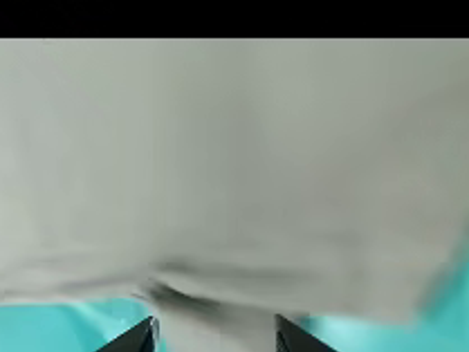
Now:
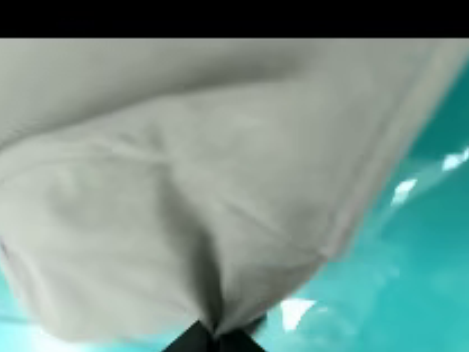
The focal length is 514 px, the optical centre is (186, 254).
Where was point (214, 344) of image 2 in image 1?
on the gripper
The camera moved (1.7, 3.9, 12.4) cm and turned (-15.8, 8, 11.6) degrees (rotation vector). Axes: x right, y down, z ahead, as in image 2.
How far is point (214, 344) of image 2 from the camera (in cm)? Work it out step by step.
Match in image 1: it moves with the camera, so can't triangulate
Depth by eye ≈ 14.2 cm
